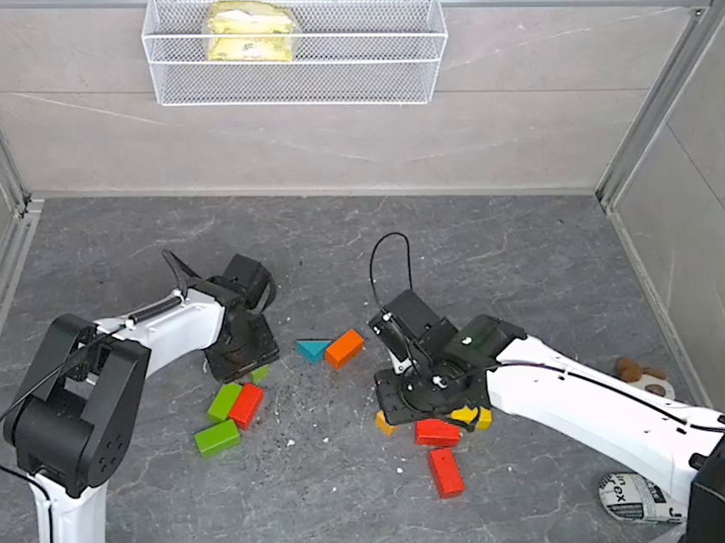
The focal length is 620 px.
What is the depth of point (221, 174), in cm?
123.3
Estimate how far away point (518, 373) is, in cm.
55.6
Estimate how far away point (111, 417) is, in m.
0.515
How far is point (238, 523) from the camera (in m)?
0.840
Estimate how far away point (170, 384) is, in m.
0.975
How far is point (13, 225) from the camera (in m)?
1.253
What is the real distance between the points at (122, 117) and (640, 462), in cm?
95.0
